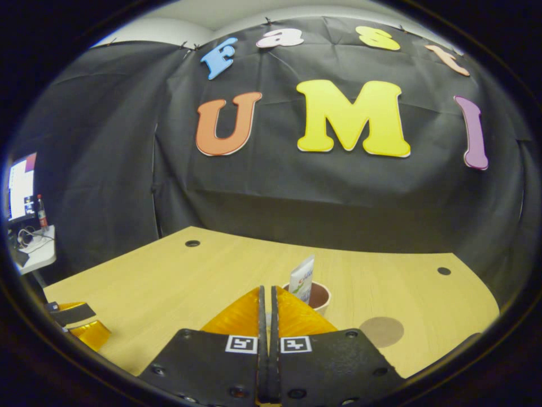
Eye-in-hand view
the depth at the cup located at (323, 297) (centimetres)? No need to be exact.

23 centimetres.

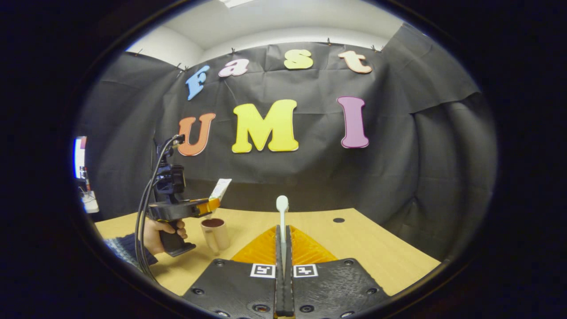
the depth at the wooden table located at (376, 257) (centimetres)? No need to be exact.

26 centimetres.

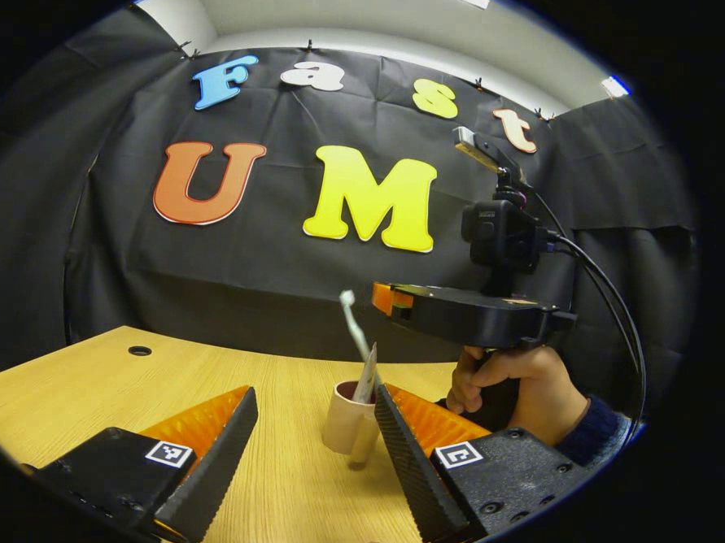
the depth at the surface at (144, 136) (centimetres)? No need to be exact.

47 centimetres.

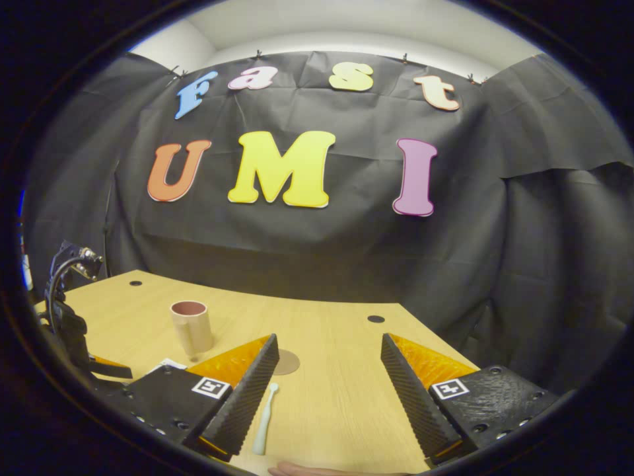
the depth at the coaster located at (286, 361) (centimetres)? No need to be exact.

36 centimetres.

